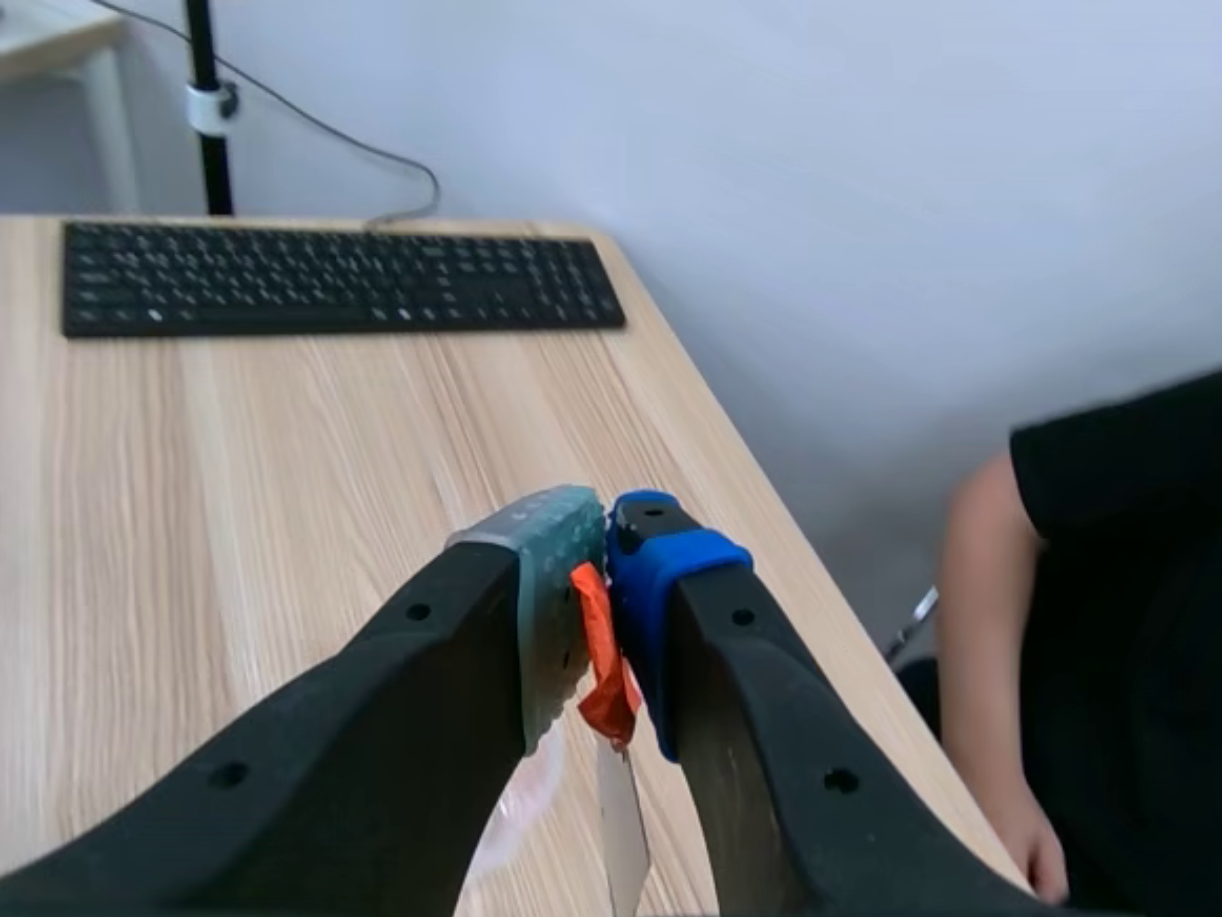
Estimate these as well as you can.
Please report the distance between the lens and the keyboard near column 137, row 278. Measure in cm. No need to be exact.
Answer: I'd estimate 58 cm.
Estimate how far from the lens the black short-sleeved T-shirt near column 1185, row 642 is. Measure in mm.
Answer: Maybe 591 mm.
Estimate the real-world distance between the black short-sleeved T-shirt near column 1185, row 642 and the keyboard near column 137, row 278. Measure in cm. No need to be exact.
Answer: That's roughly 80 cm.
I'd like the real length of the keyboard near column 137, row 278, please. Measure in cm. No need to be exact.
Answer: 41 cm, roughly.
